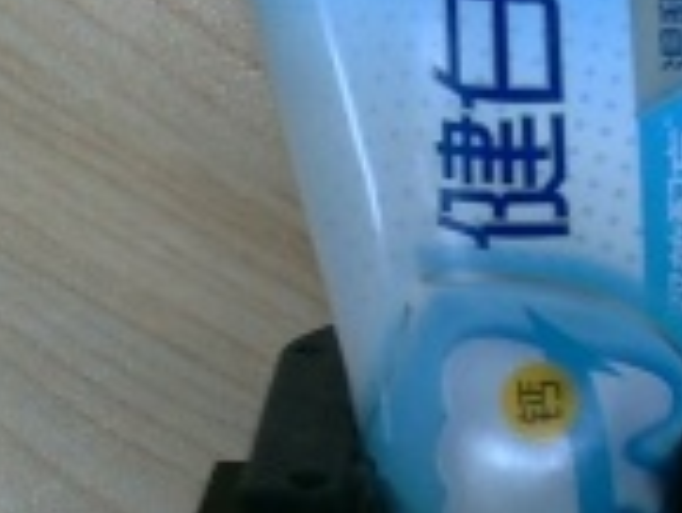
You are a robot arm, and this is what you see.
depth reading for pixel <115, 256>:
0.110 metres
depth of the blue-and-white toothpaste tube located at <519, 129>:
0.074 metres
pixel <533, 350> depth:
0.073 metres
